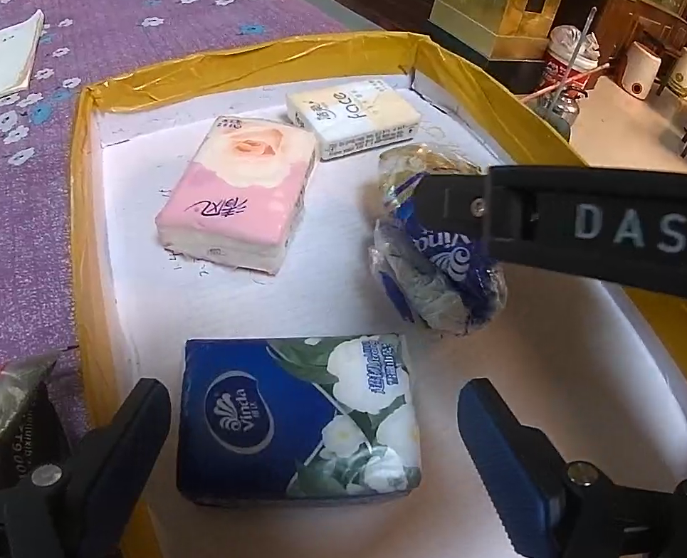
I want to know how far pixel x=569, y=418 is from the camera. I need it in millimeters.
161 millimeters.
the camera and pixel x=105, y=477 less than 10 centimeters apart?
Yes
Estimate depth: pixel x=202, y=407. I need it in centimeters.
I'd say 12.3 centimeters.
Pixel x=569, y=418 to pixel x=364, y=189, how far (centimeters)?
14.8 centimeters
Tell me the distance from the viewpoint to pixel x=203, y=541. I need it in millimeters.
Looks like 119 millimeters.
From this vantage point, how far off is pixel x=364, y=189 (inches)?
Roughly 8.8 inches.
